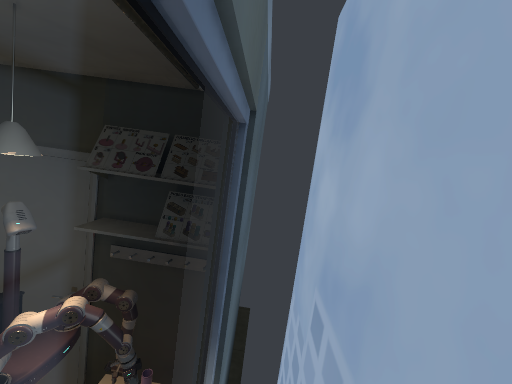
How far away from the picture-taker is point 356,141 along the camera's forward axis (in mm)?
942

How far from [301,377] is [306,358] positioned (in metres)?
0.14

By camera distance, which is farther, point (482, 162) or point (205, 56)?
point (482, 162)

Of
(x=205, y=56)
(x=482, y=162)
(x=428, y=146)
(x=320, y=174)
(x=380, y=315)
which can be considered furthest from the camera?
(x=320, y=174)

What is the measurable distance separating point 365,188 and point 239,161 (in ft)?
1.39

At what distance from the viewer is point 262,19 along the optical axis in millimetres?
561

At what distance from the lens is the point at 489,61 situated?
38.6cm

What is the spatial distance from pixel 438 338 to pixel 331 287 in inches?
23.43

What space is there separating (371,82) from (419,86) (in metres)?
0.34

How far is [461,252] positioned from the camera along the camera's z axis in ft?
1.27

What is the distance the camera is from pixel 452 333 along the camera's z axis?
38.1 centimetres

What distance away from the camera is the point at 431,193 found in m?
0.48

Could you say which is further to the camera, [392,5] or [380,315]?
[392,5]

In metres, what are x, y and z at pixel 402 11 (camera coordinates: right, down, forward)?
(0.435, -0.535, 0.713)

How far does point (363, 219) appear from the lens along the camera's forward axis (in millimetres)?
773

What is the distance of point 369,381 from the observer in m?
0.60

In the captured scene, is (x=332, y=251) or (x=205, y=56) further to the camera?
(x=332, y=251)

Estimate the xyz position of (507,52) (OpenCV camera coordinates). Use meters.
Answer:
(0.374, -0.207, 0.357)

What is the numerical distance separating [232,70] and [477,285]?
0.50m

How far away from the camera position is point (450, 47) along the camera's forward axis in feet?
1.58

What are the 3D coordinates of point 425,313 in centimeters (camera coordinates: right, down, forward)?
(31.4, 22.5, 44.5)

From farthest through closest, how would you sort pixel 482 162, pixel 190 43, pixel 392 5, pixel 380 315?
pixel 392 5
pixel 380 315
pixel 482 162
pixel 190 43

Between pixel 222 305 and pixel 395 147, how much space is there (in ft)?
2.33
